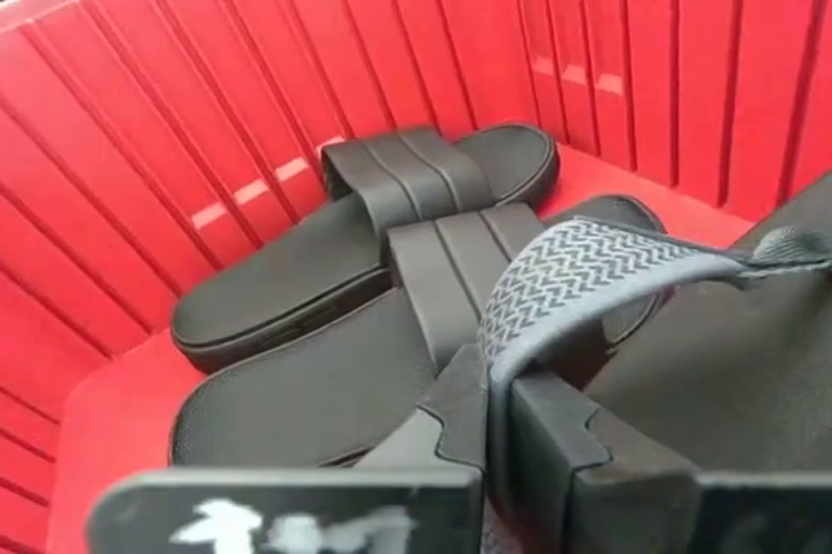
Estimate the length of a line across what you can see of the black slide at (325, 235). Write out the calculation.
Real size ≈ 25.8 cm
Endpoints: (171, 322), (521, 125)
Size in pixels = √((521 - 171)² + (322 - 125)²) = 402 px
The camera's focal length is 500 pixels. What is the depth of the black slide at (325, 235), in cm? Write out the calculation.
Distance = focal length × real size / size in pixels = 500 × 25.8 / 402 = 32.1 cm
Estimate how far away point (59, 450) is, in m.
0.296
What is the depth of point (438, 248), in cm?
22.7
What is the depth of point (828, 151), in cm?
20.6
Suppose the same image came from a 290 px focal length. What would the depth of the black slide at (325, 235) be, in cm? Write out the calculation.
Distance = focal length × real size / size in pixels = 290 × 25.8 / 402 = 18.6 cm
